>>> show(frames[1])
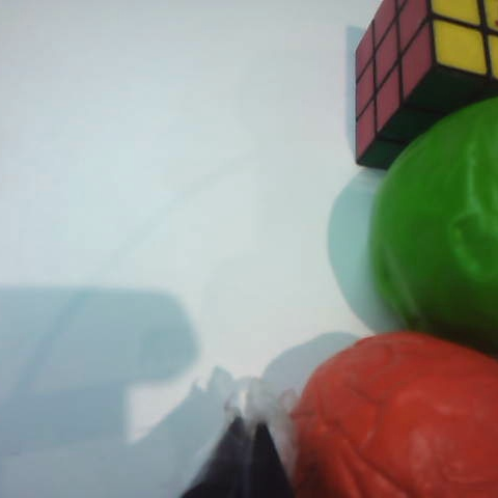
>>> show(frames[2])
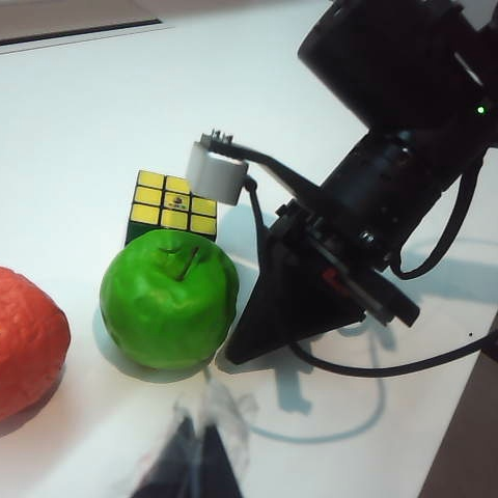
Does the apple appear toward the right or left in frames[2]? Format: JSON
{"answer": "left"}
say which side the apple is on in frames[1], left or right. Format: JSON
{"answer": "right"}
